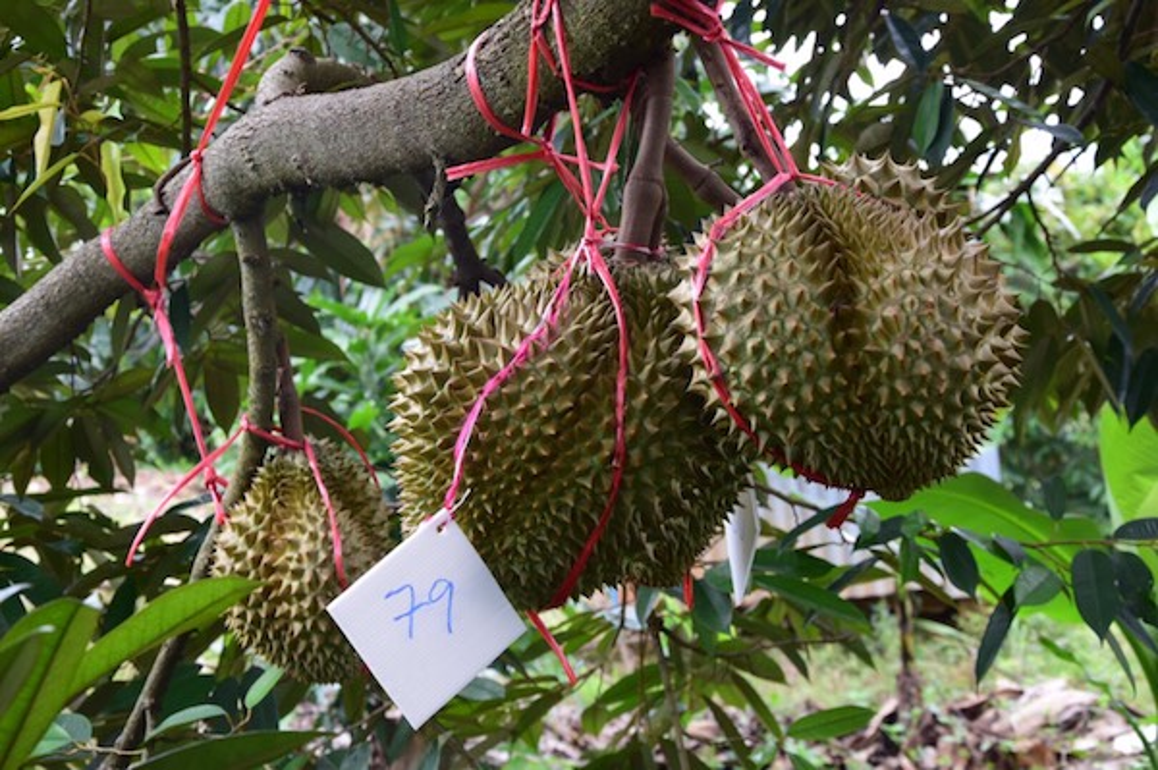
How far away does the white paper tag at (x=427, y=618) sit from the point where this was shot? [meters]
1.062 meters

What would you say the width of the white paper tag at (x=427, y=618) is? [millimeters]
104 millimeters

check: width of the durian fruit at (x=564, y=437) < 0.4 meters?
Yes

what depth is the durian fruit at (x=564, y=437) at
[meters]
1.098 meters

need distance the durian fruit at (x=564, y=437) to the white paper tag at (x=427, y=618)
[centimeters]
13.5 centimeters

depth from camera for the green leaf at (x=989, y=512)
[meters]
2.074 meters

